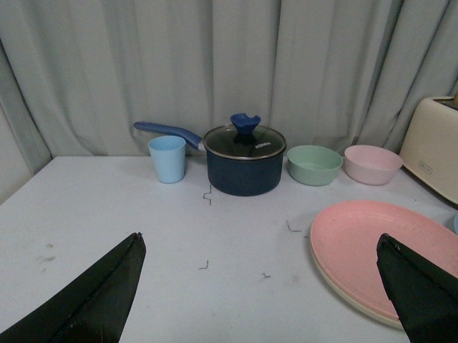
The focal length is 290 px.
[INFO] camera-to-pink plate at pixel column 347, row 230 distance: 469 mm
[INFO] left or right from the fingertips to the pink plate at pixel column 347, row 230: right
